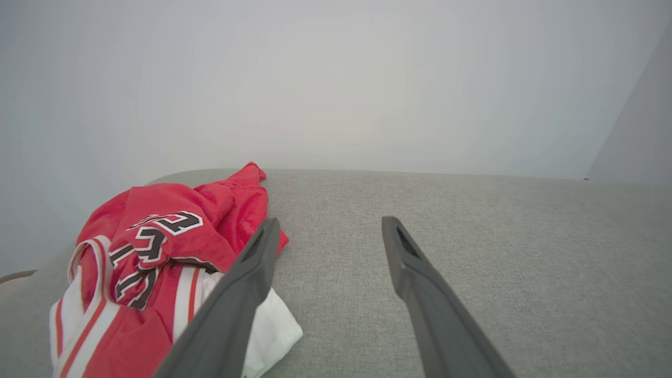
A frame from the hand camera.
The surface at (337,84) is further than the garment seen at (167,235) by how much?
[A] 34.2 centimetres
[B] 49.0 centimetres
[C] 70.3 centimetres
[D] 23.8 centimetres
[A]
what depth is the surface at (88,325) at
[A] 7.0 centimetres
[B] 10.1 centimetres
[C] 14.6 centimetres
[C]
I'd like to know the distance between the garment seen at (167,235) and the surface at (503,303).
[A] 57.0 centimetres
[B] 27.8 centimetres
[B]
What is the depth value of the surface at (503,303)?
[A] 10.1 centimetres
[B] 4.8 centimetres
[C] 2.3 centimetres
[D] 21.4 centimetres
[D]
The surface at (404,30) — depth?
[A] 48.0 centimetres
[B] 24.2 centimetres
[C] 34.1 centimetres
[A]
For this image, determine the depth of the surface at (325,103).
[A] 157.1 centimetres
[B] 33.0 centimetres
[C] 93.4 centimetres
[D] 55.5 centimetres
[D]
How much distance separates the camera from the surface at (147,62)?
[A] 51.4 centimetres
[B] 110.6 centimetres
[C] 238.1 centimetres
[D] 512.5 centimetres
[A]
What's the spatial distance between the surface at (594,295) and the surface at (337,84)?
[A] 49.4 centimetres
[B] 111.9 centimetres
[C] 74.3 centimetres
[A]
